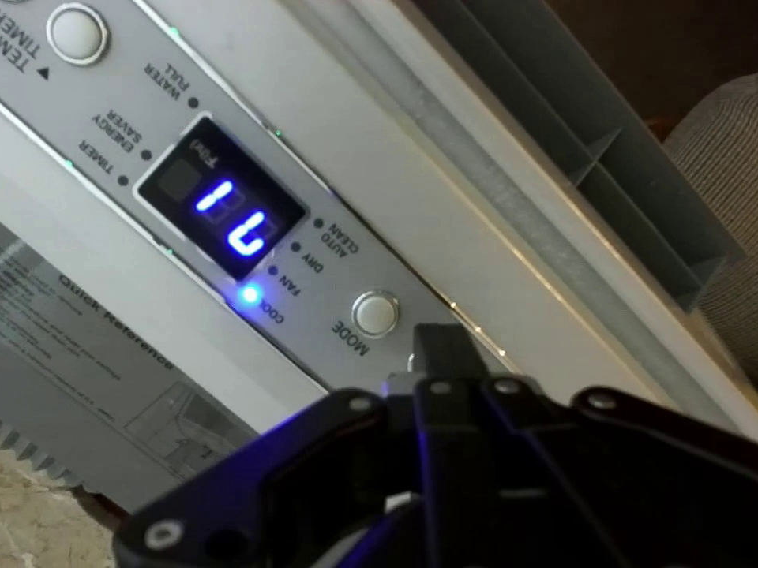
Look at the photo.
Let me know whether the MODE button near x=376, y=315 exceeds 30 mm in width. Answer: no
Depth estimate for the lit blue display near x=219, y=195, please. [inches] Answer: 6.6
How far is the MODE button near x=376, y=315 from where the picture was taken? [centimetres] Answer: 17.9
